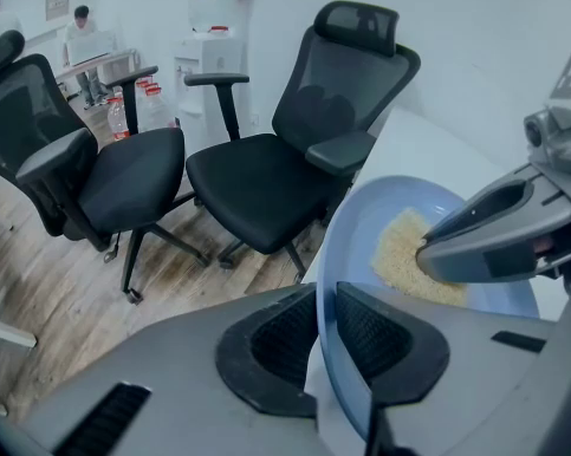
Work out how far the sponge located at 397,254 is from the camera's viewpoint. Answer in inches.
Depth: 4.7 in.
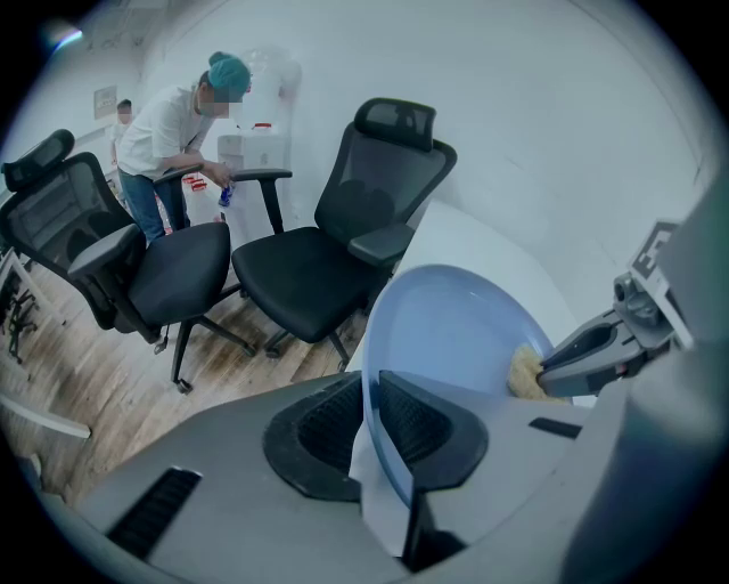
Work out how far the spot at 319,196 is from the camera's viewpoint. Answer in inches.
Depth: 36.9 in.
